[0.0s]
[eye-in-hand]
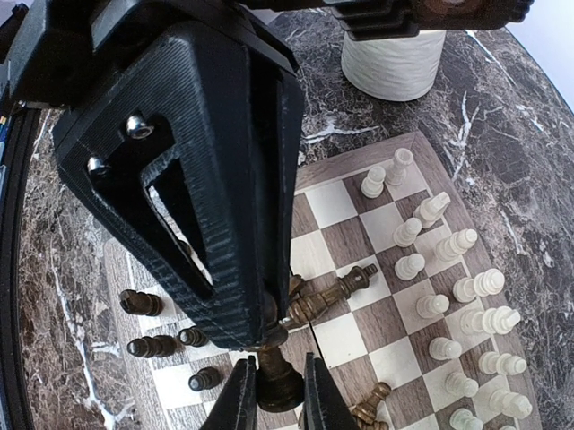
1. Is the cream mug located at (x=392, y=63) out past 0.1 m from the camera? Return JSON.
{"answer": true}
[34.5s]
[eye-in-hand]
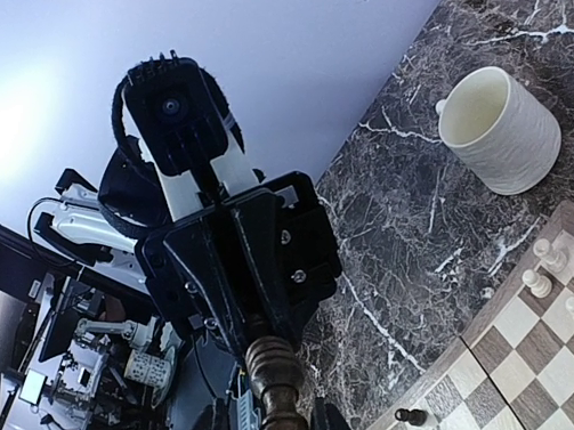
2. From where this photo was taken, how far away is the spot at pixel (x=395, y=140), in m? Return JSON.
{"answer_m": 0.594}
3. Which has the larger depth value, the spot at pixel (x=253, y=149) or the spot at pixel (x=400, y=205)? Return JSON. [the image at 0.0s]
{"answer": "spot at pixel (x=400, y=205)"}
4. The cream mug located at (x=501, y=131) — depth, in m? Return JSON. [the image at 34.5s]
{"answer_m": 0.287}
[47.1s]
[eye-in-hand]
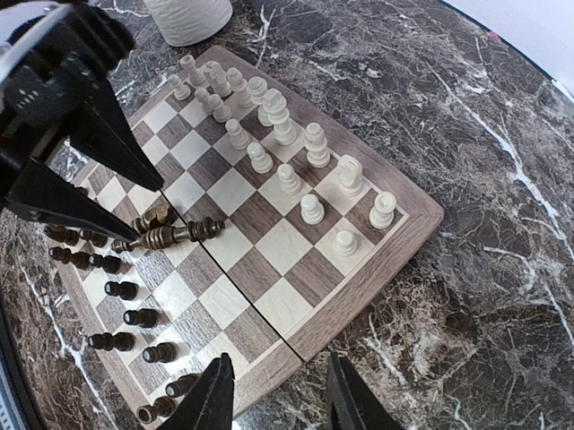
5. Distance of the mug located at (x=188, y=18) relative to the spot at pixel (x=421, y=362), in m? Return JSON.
{"answer_m": 0.417}
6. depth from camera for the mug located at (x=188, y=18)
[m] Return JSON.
{"answer_m": 0.304}
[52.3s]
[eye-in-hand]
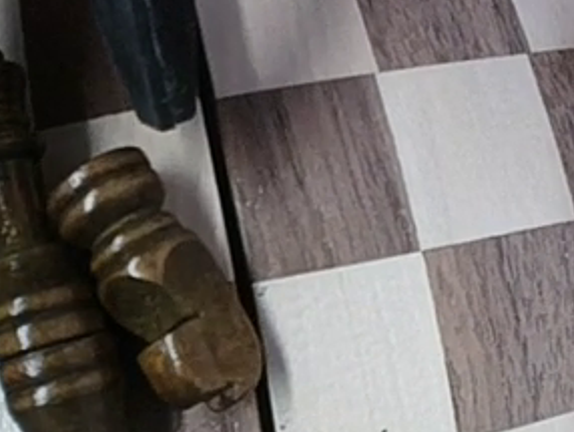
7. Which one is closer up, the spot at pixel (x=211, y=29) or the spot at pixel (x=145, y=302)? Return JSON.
{"answer": "spot at pixel (x=145, y=302)"}
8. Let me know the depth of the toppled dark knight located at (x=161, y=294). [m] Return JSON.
{"answer_m": 0.089}
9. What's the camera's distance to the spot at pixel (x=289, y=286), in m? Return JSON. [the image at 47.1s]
{"answer_m": 0.205}
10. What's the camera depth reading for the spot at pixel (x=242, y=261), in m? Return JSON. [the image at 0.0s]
{"answer_m": 0.071}
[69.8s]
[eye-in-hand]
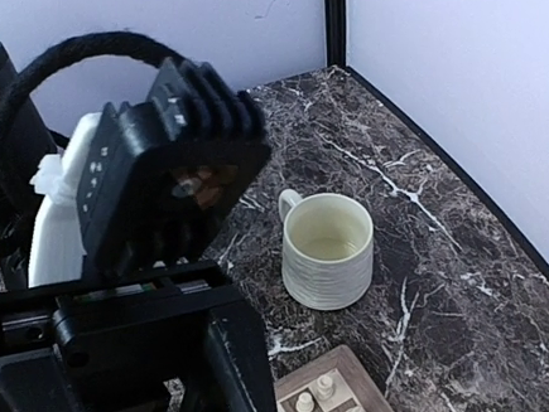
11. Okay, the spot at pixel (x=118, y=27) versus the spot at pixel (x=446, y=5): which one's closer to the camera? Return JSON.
{"answer": "spot at pixel (x=446, y=5)"}
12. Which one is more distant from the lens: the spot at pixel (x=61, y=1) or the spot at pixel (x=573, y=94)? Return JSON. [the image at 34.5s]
{"answer": "spot at pixel (x=61, y=1)"}
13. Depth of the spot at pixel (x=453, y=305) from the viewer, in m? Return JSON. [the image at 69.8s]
{"answer_m": 0.449}
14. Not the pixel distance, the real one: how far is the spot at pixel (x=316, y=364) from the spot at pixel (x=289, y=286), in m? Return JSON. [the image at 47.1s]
{"answer_m": 0.065}
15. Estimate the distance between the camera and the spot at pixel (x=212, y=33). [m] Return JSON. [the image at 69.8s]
{"answer_m": 0.735}
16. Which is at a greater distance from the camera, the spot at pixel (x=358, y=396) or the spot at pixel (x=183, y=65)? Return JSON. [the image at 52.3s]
{"answer": "spot at pixel (x=358, y=396)"}
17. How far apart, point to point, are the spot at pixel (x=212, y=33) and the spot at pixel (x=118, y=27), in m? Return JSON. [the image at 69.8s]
{"answer_m": 0.171}
